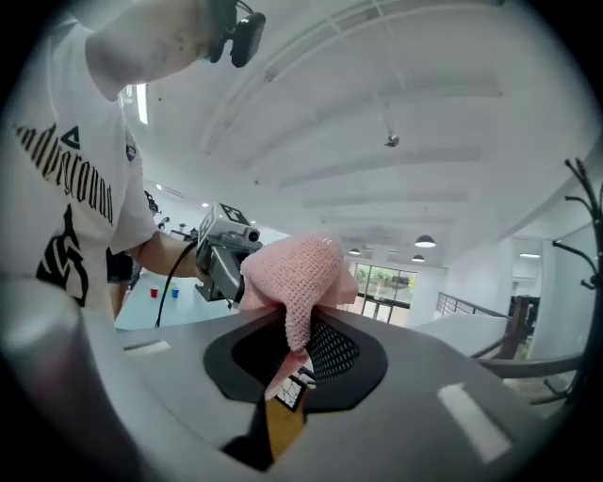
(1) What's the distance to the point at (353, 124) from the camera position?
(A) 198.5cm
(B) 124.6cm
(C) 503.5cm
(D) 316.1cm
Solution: (A) 198.5cm
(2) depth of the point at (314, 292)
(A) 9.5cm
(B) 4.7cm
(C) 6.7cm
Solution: (A) 9.5cm
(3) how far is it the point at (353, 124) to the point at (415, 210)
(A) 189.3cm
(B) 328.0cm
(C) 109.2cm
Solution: (B) 328.0cm
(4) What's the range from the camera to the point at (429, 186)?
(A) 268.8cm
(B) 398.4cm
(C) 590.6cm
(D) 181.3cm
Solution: (A) 268.8cm
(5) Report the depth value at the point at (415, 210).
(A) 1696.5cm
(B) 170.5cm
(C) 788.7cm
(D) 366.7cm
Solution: (D) 366.7cm
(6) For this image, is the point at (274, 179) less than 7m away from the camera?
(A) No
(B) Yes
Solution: (B) Yes
